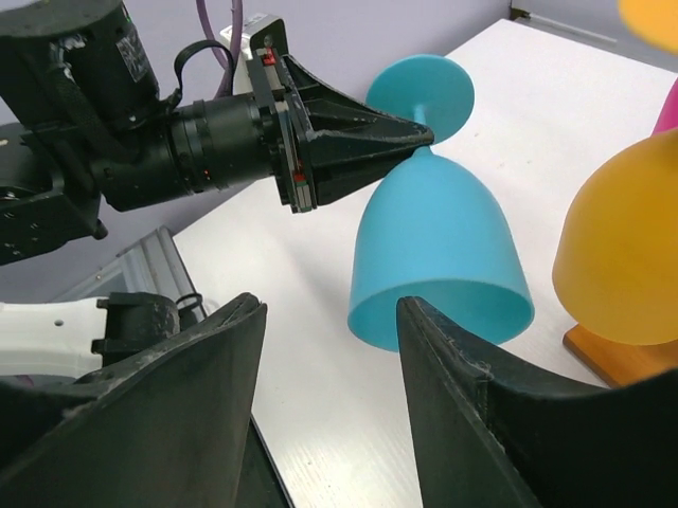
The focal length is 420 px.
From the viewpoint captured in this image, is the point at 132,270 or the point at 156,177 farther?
the point at 132,270

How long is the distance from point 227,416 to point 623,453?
82 mm

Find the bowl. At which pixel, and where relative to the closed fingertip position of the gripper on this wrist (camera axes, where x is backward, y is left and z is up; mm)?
(434,249), offset (-25, -44, 19)

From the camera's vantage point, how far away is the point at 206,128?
0.250 metres

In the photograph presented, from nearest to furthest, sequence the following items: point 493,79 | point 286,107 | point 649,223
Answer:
point 649,223, point 286,107, point 493,79

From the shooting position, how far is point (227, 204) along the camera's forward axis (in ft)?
2.201

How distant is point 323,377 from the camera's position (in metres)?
0.453

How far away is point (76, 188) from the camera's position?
24.4 cm

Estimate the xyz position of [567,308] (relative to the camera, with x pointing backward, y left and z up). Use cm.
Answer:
(-23.6, -13.2, -3.3)

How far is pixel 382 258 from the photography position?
0.184m

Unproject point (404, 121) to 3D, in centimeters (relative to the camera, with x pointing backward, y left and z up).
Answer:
(-26.2, -4.3, 8.2)

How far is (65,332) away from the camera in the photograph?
1.182ft

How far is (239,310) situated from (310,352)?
36.4 centimetres

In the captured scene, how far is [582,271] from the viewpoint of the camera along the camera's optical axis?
0.685 feet

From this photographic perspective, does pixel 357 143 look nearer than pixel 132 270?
Yes

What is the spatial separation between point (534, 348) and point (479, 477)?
0.377 meters

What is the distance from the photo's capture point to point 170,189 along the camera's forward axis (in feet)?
0.856

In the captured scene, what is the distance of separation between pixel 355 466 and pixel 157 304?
0.248 metres
